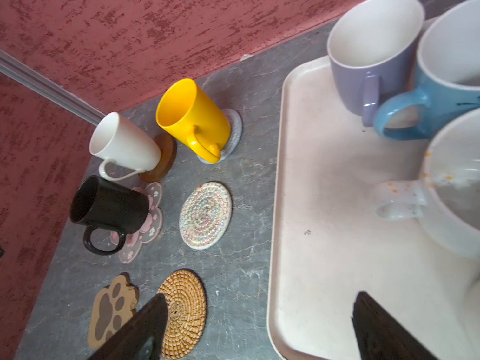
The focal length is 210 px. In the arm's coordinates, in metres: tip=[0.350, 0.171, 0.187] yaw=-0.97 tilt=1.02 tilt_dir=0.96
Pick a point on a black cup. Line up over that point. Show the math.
Black cup: pixel (107, 207)
Spot straight below the gripper: (334, 300)
Offset right in the picture ≈ -0.333 m
Offset up in the picture ≈ 0.133 m
Picture right, in the arm's axes = (cos(yaw), sin(yaw)) = (cos(-0.97), sin(-0.97)) = (0.565, -0.825)
Picture up, in the arm's axes = (-sin(yaw), cos(yaw)) = (0.825, 0.565)
Move = offset right * picture right + offset up * picture up = -0.333 * (0.565, -0.825) + 0.133 * (0.825, 0.565) = (-0.078, 0.350) m
Target = tip + move = (0.350, 0.171) + (-0.078, 0.350) = (0.272, 0.521) m
Distance to move = sqrt((-0.078)^2 + 0.350^2) = 0.359 m
Lined up before the move (within 0.02 m)? 0.359 >= 0.02, so no
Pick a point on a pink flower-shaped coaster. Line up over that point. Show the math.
Pink flower-shaped coaster: pixel (147, 232)
Spot straight below the gripper: (334, 300)
Offset right in the picture ≈ -0.322 m
Offset up in the picture ≈ 0.108 m
Picture right, in the arm's axes = (cos(yaw), sin(yaw)) = (cos(-0.97), sin(-0.97)) = (0.565, -0.825)
Picture up, in the arm's axes = (-sin(yaw), cos(yaw)) = (0.825, 0.565)
Move = offset right * picture right + offset up * picture up = -0.322 * (0.565, -0.825) + 0.108 * (0.825, 0.565) = (-0.093, 0.327) m
Target = tip + move = (0.350, 0.171) + (-0.093, 0.327) = (0.257, 0.498) m
Distance to move = sqrt((-0.093)^2 + 0.327^2) = 0.340 m
Lined up before the move (within 0.02 m)? 0.340 >= 0.02, so no
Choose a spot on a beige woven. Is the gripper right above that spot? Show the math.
Beige woven: pixel (181, 287)
Spot straight below the gripper: (334, 300)
Offset right in the picture ≈ -0.220 m
Offset up in the picture ≈ 0.016 m
Picture right, in the arm's axes = (cos(yaw), sin(yaw)) = (cos(-0.97), sin(-0.97)) = (0.565, -0.825)
Picture up, in the arm's axes = (-sin(yaw), cos(yaw)) = (0.825, 0.565)
Move = offset right * picture right + offset up * picture up = -0.220 * (0.565, -0.825) + 0.016 * (0.825, 0.565) = (-0.111, 0.191) m
Target = tip + move = (0.350, 0.171) + (-0.111, 0.191) = (0.239, 0.362) m
Distance to move = sqrt((-0.111)^2 + 0.191^2) = 0.221 m
Lined up (within 0.02 m)? 0.221 >= 0.02, so no
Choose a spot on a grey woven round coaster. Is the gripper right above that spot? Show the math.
Grey woven round coaster: pixel (236, 129)
Spot straight below the gripper: (334, 300)
Offset right in the picture ≈ -0.125 m
Offset up in the picture ≈ 0.255 m
Picture right, in the arm's axes = (cos(yaw), sin(yaw)) = (cos(-0.97), sin(-0.97)) = (0.565, -0.825)
Picture up, in the arm's axes = (-sin(yaw), cos(yaw)) = (0.825, 0.565)
Move = offset right * picture right + offset up * picture up = -0.125 * (0.565, -0.825) + 0.255 * (0.825, 0.565) = (0.140, 0.247) m
Target = tip + move = (0.350, 0.171) + (0.140, 0.247) = (0.490, 0.418) m
Distance to move = sqrt(0.140^2 + 0.247^2) = 0.284 m
Lined up (within 0.02 m)? 0.284 >= 0.02, so no
